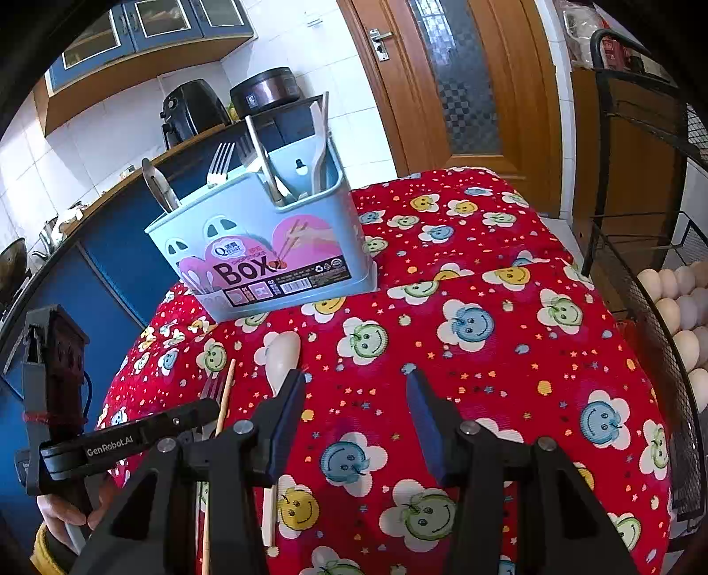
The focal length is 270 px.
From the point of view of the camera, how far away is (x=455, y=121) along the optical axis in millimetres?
978

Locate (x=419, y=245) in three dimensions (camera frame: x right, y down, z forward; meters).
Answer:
(0.068, -0.065, 0.275)

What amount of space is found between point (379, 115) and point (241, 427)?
4.586 feet

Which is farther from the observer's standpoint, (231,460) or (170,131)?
(170,131)

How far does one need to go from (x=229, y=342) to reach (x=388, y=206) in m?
0.263

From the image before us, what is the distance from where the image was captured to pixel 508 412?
4.88 inches

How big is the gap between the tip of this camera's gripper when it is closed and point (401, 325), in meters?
0.072

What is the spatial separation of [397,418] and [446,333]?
66 mm

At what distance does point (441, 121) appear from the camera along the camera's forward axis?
1004mm

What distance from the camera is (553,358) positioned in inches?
5.24

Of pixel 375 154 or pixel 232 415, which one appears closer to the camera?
pixel 232 415

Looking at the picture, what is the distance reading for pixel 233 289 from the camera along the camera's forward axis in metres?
0.234

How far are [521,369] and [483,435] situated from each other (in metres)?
0.090

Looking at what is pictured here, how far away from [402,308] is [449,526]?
0.484 feet

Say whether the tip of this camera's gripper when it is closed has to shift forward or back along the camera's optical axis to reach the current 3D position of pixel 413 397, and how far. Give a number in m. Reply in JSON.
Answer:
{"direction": "back", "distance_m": 0.023}

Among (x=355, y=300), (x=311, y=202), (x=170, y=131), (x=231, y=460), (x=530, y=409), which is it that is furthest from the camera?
(x=170, y=131)

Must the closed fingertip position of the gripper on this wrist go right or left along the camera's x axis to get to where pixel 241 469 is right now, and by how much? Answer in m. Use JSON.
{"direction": "left", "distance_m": 0.031}

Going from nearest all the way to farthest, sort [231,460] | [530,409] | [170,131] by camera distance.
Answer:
[231,460]
[530,409]
[170,131]

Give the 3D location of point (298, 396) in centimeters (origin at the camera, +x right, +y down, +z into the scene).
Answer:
(-2.3, 3.6, 10.4)

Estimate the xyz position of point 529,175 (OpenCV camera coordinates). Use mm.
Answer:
(845, -638, 997)

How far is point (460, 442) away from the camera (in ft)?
0.234

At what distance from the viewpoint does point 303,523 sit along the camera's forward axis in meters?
0.116

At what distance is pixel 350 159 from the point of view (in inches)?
51.81

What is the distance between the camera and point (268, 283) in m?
0.228

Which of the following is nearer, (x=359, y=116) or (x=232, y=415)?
(x=232, y=415)

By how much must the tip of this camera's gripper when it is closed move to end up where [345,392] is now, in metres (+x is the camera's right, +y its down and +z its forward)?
(-0.007, 0.020, 0.045)

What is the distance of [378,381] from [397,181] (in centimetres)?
31.0
